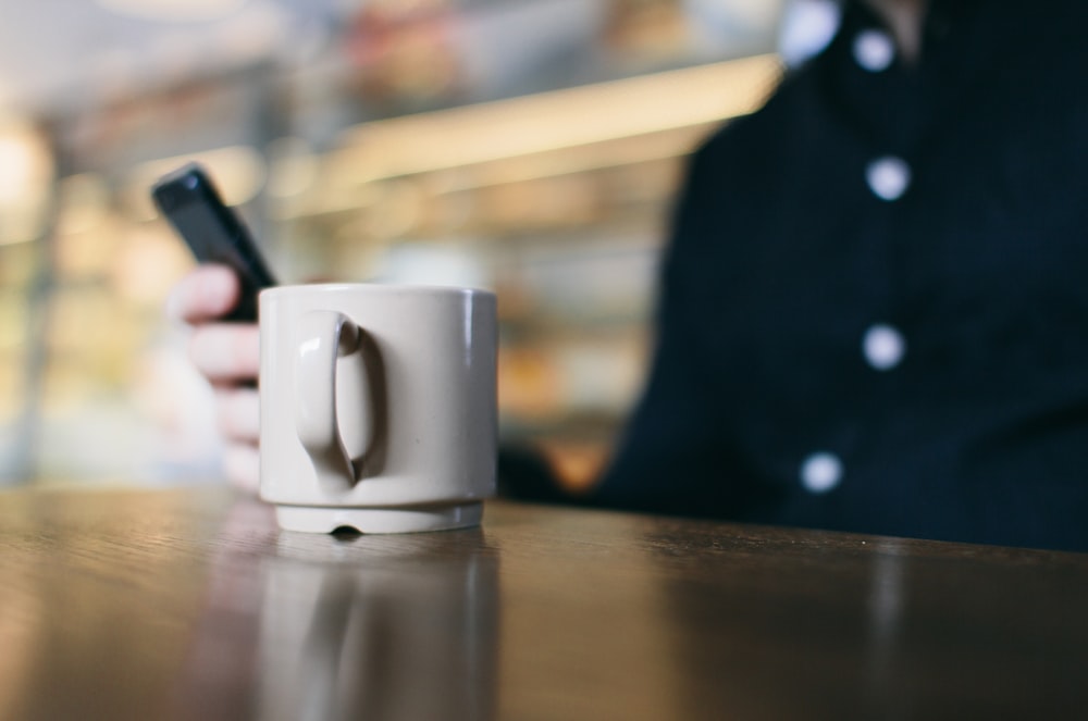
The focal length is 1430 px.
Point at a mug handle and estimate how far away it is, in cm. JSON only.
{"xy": [321, 395], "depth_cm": 48.3}
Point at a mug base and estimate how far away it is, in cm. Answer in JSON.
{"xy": [380, 519], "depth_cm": 51.6}
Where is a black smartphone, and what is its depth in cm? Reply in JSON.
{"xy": [213, 232], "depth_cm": 58.8}
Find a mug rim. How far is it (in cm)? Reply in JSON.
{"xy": [375, 287], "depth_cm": 50.8}
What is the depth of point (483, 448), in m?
0.534
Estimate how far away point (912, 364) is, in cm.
76.0
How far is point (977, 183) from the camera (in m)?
0.771
